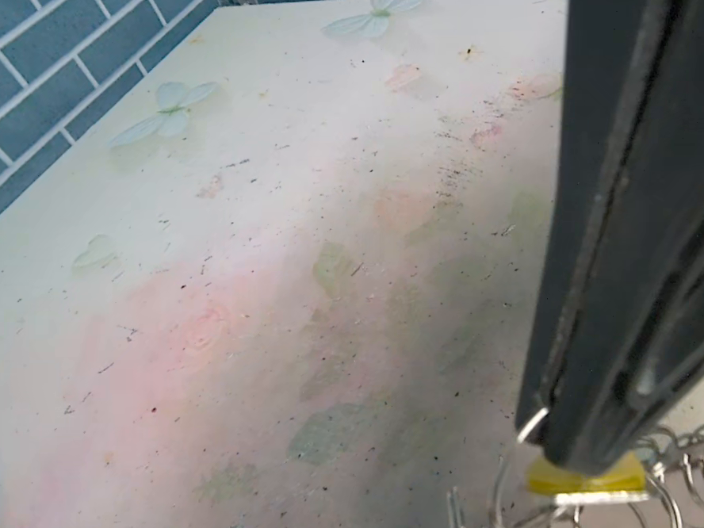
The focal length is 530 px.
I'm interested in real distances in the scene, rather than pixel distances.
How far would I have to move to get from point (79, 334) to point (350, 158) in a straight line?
229 mm or so.
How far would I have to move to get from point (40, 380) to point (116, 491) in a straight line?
122 mm or so.
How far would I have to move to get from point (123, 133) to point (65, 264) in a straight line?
176 mm or so.
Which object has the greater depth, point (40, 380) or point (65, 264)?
Point (65, 264), it's more distant.
